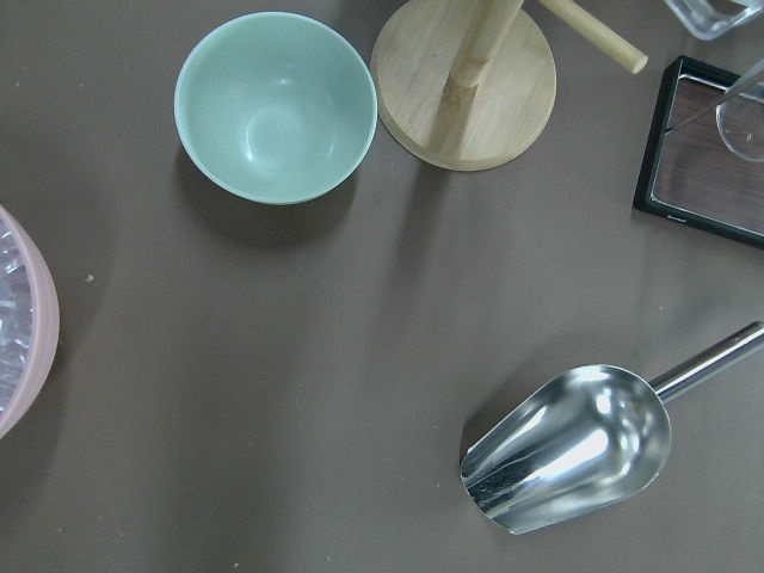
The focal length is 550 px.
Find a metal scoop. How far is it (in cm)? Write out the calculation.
Position in the image: (585, 444)
Edges: (599, 365), (644, 487)
Size in the image = sqrt((644 - 599)**2 + (487 - 365)**2) = 130 px
Actual size ~ 9.3 cm
Depth = focal length * actual size / size in the image = 550 * 9.3 / 130 = 39.3 cm
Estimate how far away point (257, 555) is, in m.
0.39
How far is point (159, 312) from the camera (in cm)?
40.1
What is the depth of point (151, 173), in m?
0.41
